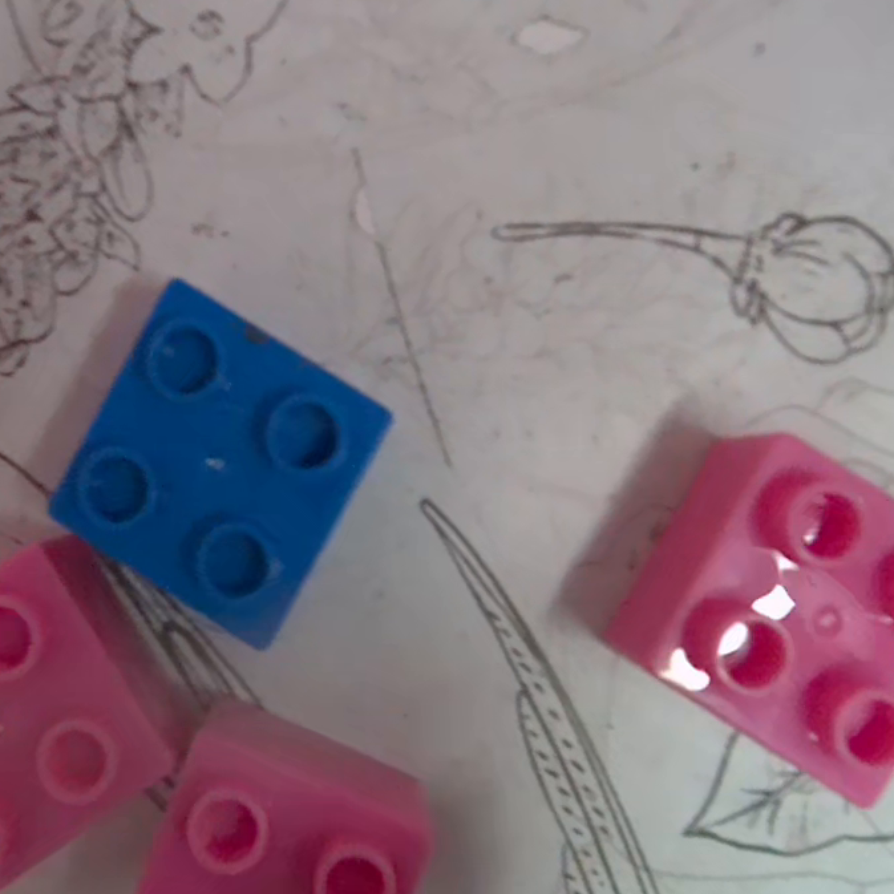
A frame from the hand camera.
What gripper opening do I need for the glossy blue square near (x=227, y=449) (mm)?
31 millimetres

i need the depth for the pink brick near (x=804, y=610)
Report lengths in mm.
107 millimetres

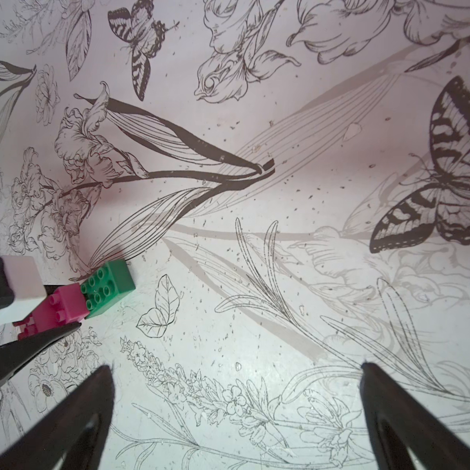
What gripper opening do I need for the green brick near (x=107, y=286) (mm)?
35 millimetres

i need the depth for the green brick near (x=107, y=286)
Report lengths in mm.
245 millimetres

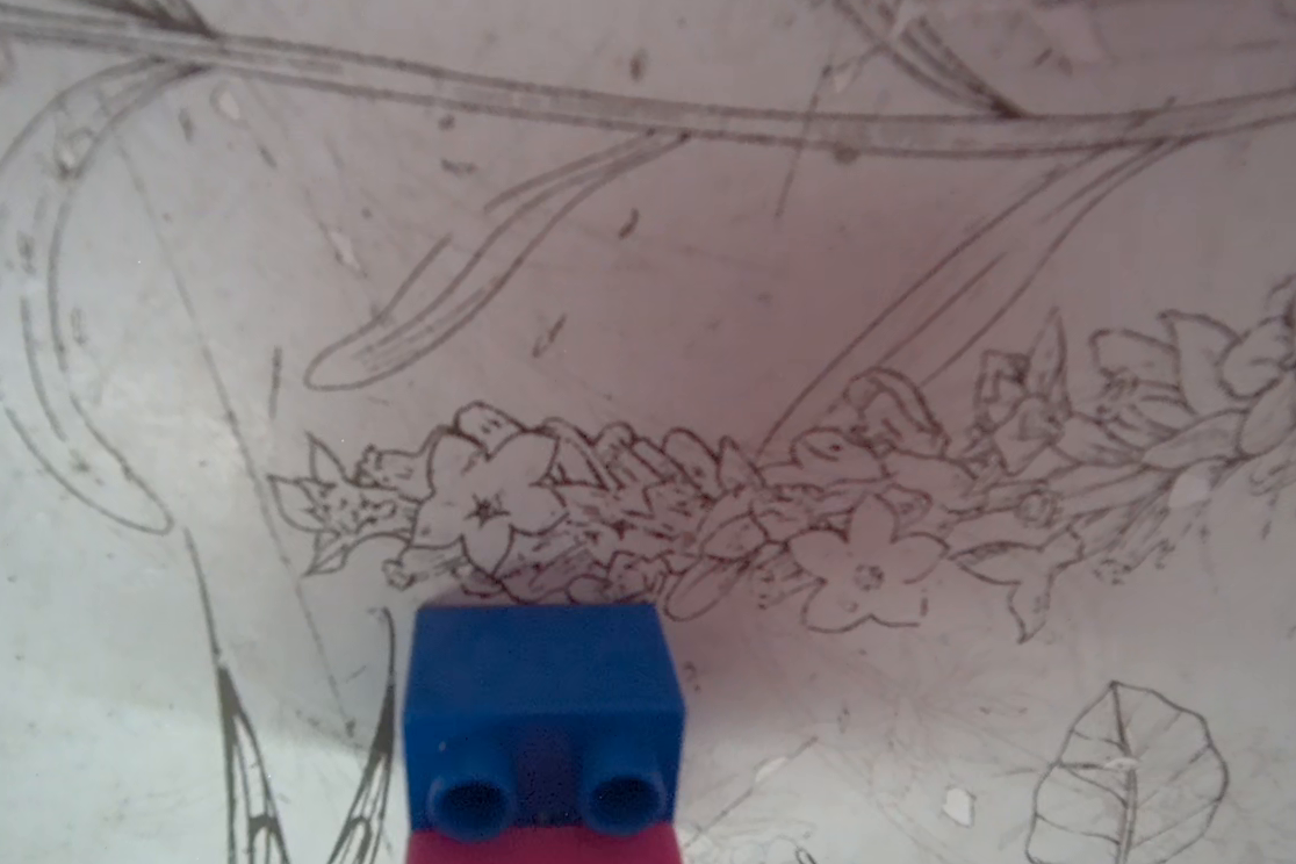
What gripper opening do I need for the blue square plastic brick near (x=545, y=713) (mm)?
31 millimetres

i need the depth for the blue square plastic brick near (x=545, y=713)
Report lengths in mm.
87 millimetres

